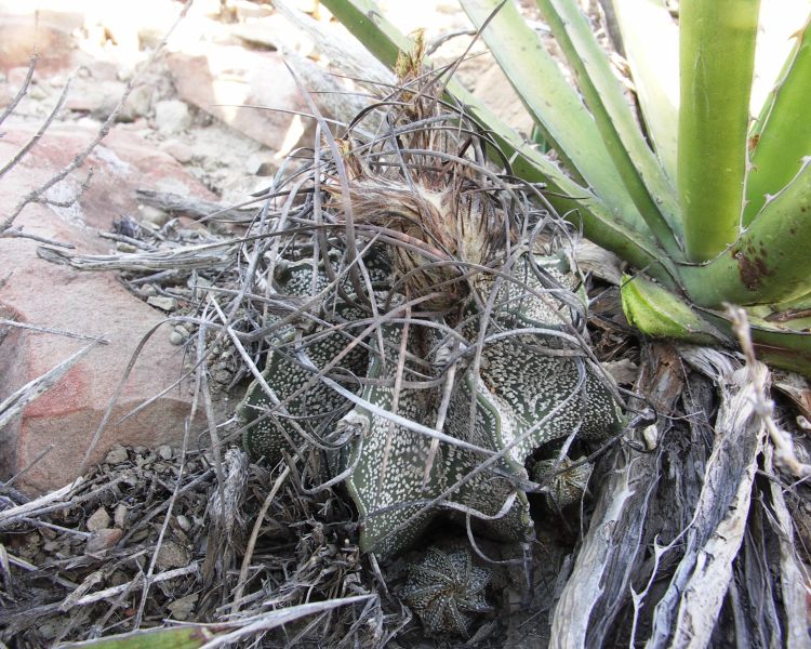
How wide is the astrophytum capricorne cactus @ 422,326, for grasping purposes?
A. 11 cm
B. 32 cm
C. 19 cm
A. 11 cm

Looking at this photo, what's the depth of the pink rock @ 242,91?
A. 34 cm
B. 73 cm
B. 73 cm

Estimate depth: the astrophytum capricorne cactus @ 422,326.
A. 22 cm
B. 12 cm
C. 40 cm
C. 40 cm

